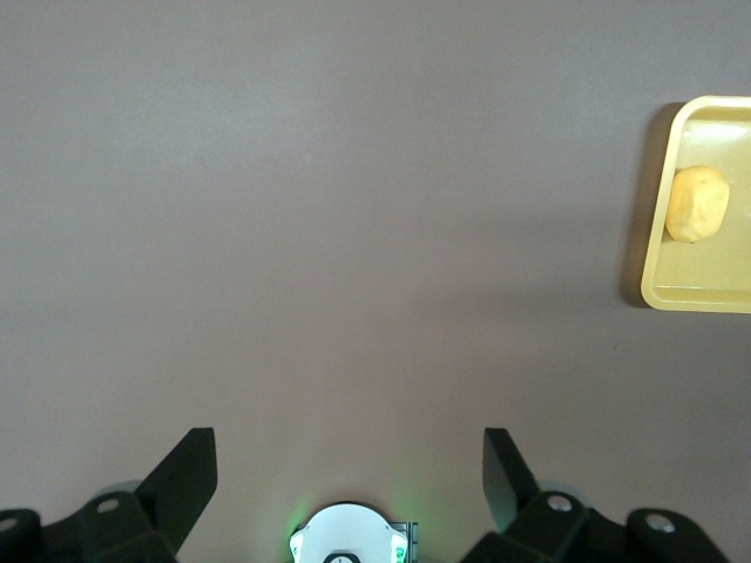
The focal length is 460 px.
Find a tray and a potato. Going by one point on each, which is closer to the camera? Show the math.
Tray: pixel (705, 275), depth ≈ 60.0 cm
Potato: pixel (699, 194), depth ≈ 53.7 cm
Comparison: 53.7 < 60.0
Answer: potato
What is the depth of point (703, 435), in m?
0.649
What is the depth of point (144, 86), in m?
0.560
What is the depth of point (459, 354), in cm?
63.6
